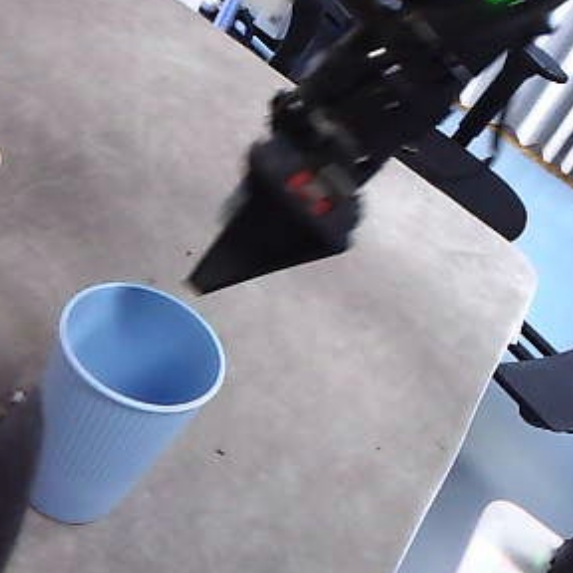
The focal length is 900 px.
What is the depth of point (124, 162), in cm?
73.8
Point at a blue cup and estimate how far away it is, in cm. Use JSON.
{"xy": [136, 365], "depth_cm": 47.9}
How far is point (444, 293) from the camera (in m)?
0.83
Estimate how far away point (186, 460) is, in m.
0.54
